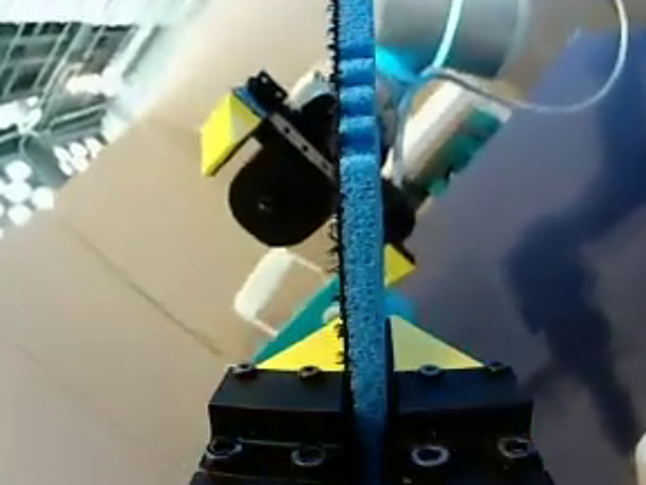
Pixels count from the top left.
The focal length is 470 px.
Could you estimate how far the point at [638, 349] is from the camera? Report lengths in cm. A rough figure will do. Don't use digits.
thirty-six centimetres

How far is the point at [477, 121] from me, looking through this camera? Report lengths in cm. A rough figure will do. Don't use digits.
one hundred eighty-eight centimetres

Figure out whether the point at [195, 146] or the point at [307, 61] is nearer the camera.
the point at [307, 61]

Now find how far the point at [61, 50] is from the point at [638, 349]. Report lengths in cm. A rough figure will do. Don't use digits.
seven hundred twenty-nine centimetres

Please compare the point at [61, 50] and the point at [600, 367] and say which is nearer to the camera.
the point at [600, 367]

what is distance of the point at [191, 242] to the camera
Report lengths in cm. A rough figure will do. Don't use digits.
two hundred sixty-three centimetres

